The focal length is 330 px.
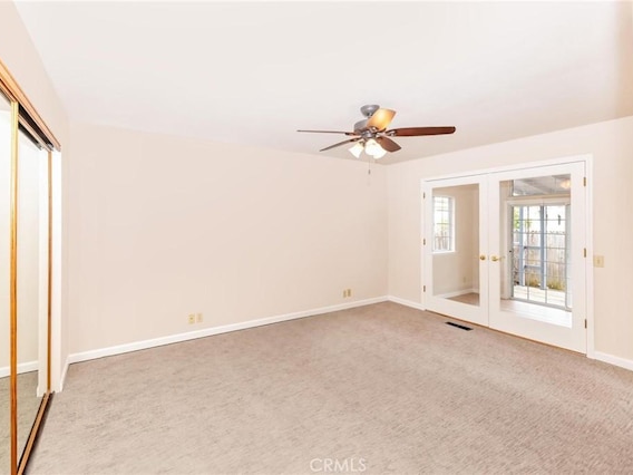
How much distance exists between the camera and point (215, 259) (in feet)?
13.7

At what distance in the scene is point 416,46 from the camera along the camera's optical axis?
201 cm

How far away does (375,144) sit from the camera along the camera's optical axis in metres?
2.82

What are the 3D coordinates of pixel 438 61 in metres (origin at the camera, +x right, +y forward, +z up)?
(0.81, 2.20, 1.17)

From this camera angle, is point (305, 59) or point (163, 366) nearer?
point (305, 59)

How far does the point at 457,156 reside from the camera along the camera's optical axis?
4.74m

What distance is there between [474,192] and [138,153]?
4337mm

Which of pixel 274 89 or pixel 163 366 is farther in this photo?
pixel 163 366

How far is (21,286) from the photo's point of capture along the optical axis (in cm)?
194

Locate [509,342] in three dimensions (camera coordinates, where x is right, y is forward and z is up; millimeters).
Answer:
(2283, 3903, -1245)

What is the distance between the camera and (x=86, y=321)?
340 cm

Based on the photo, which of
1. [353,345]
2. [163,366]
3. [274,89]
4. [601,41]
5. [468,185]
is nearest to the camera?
[601,41]

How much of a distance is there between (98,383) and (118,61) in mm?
2639

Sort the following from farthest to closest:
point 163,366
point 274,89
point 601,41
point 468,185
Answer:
point 468,185, point 163,366, point 274,89, point 601,41

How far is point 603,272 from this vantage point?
136 inches

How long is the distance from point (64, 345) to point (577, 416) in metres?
4.28

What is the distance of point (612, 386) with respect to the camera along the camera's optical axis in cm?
288

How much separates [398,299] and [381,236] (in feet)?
3.70

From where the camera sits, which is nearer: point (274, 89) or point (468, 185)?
point (274, 89)

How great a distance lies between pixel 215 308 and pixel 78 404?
1.79 metres

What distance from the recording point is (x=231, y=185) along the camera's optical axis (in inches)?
168

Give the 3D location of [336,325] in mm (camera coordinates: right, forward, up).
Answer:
(269, 4564, -1220)

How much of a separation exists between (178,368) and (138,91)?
8.31ft
